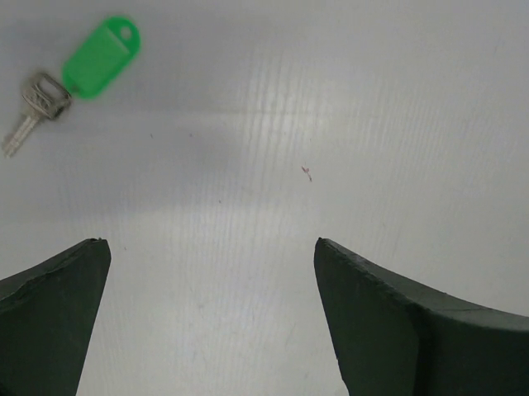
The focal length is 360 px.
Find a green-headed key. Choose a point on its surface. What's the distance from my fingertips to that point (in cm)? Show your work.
Where the fingertips would meet: pixel (209, 244), depth ≈ 14.9 cm
Green-headed key: pixel (104, 54), depth ≈ 19.5 cm
Ahead = object depth − fingertip depth = 19.5 − 14.9 = 4.6 cm
Right of the fingertips ≈ -5.8 cm
Down from the fingertips ≈ -9.8 cm
Total distance = √(ahead² + right² + down²) = √(4.6² + (-5.8)² + (-9.8)²) = 12.3 cm
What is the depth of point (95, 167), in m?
0.218
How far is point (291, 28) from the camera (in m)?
0.195
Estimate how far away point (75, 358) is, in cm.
11.6
